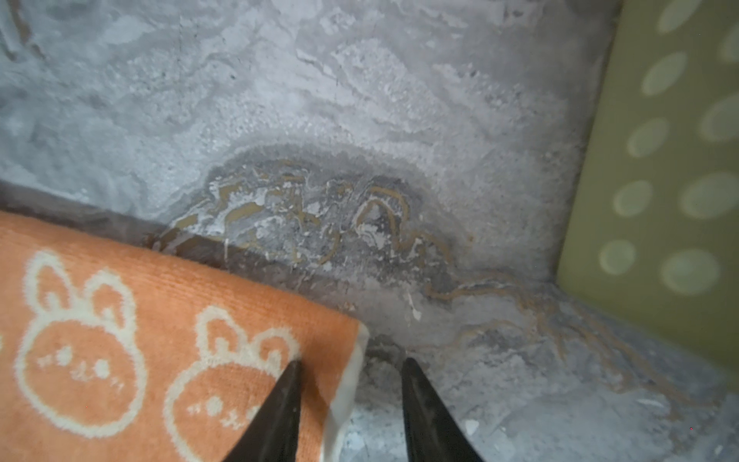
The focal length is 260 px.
Fingertips to the orange towel at (147, 347): how far?
roughly 7.3cm
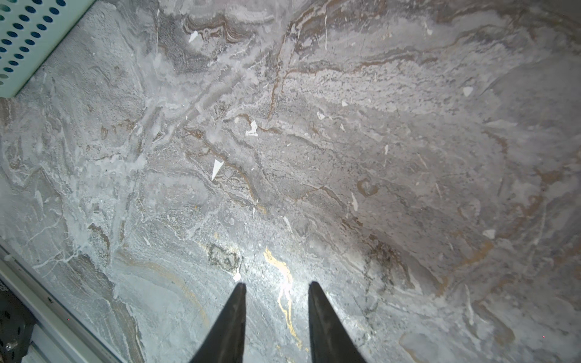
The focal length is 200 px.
Fingertips to the light green basket at (37, 23): how far?
roughly 40.9cm
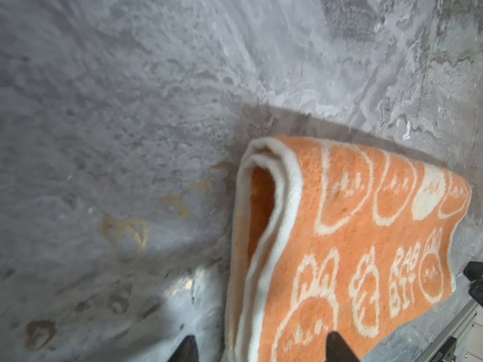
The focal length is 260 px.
Fingertips to the orange towel at (348, 217): how far?
roughly 7.2cm
